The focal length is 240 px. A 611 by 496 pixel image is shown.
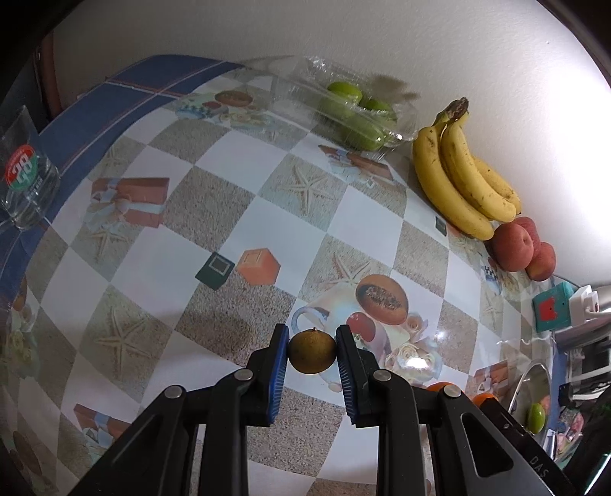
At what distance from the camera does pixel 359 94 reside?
26.4cm

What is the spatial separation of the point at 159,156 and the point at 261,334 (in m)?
0.191

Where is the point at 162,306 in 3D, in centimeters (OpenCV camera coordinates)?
(-10.3, 2.7, 14.0)

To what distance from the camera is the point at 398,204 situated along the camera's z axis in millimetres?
237

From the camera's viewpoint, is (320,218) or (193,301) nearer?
(193,301)

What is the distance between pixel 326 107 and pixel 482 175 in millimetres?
226

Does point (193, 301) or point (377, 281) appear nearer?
point (193, 301)

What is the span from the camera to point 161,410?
51 millimetres

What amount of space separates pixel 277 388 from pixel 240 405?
18 mm

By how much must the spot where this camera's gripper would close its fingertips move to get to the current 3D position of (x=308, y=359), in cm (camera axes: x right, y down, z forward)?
(0.0, 0.8, -2.7)

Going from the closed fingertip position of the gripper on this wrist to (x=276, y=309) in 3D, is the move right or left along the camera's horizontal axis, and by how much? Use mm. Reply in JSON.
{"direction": "left", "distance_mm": 23}

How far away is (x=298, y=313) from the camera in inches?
6.60

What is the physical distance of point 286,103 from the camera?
258 millimetres

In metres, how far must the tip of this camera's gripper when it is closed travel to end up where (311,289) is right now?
0.050

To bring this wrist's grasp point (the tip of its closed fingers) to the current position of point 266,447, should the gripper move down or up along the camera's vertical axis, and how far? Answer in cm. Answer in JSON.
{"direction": "down", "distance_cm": 8.8}

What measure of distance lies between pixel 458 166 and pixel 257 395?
29.5 centimetres

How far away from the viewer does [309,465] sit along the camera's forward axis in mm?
126

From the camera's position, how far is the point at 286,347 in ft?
0.345

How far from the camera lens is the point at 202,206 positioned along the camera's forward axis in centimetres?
17.3

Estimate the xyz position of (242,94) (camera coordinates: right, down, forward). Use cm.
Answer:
(-9.1, -23.6, 24.5)

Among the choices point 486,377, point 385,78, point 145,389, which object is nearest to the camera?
point 145,389

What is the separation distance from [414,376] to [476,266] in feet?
0.562

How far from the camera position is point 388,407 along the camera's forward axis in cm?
5.8

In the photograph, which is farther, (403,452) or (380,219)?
(380,219)

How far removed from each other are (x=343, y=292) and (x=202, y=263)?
4.32 inches

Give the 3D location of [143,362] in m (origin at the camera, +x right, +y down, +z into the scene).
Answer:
(-0.113, 0.064, 0.121)

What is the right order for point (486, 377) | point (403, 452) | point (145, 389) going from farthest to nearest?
point (486, 377)
point (145, 389)
point (403, 452)
